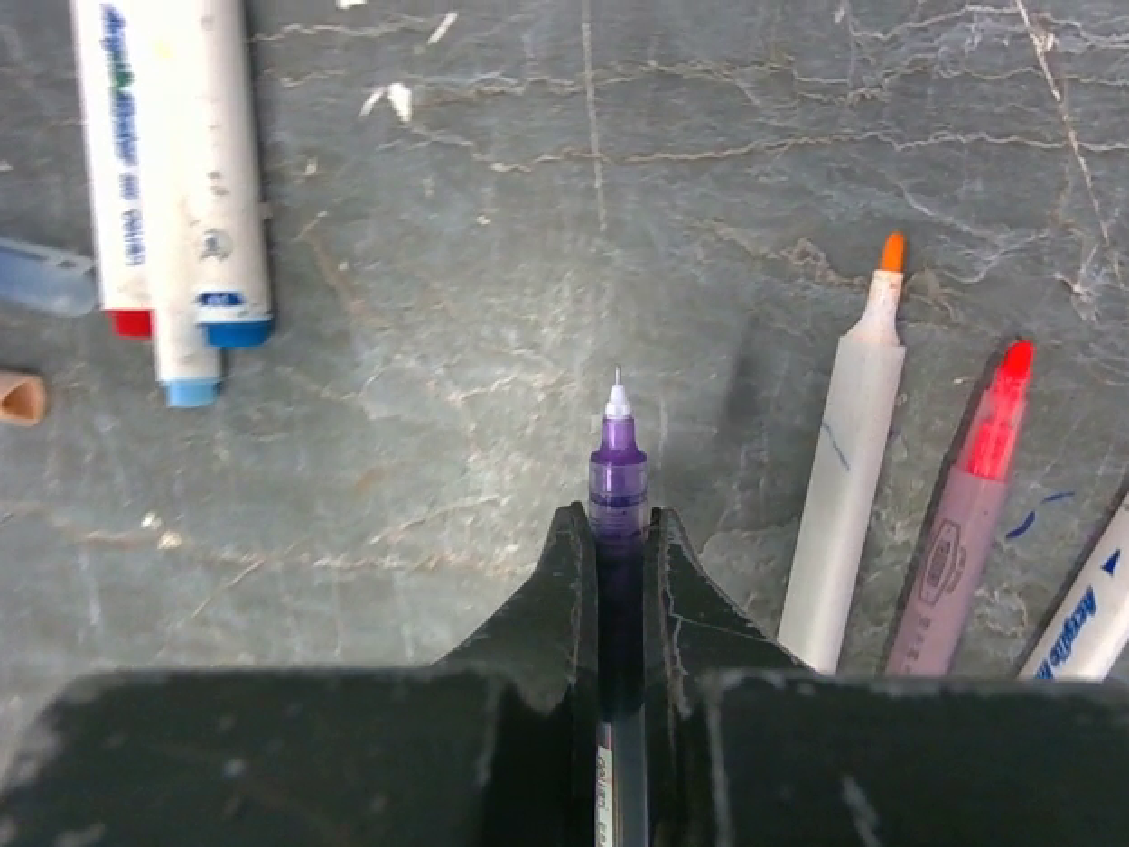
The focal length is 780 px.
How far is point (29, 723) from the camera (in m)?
0.228
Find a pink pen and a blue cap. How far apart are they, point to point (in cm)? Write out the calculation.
Pink pen: pixel (972, 501), depth ≈ 14.5 cm
Blue cap: pixel (232, 335), depth ≈ 17.4 cm
Difference in the image plane ≈ 15.7 cm
Depth difference = 17.4 - 14.5 = 2.9 cm
Total distance = sqrt(difference in the image plane^2 + depth difference^2) = sqrt(15.7^2 + 2.9^2) = 16.0 cm
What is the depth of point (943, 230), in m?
0.148
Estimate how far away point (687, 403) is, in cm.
16.5
